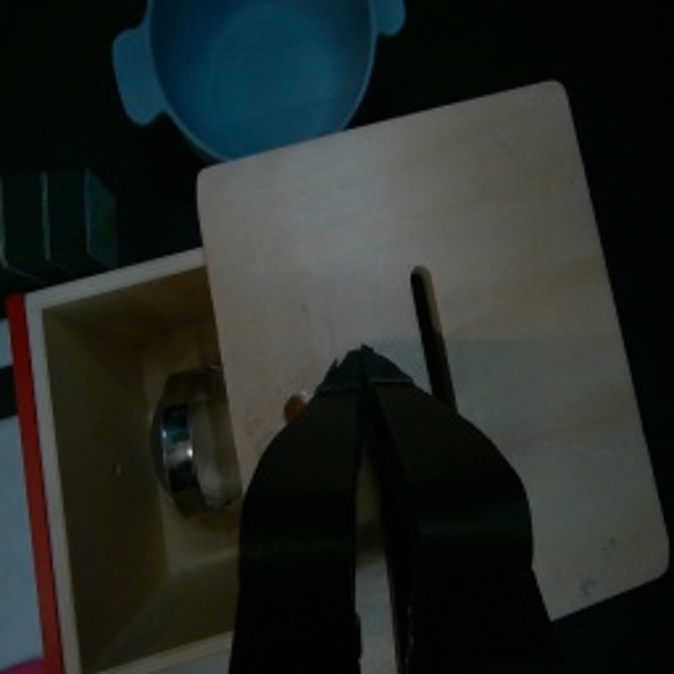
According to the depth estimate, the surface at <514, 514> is 7 cm from the camera.
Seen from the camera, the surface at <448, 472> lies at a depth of 8 cm.
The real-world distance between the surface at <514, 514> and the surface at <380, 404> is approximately 4 cm.
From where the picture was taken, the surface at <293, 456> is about 9 cm away.
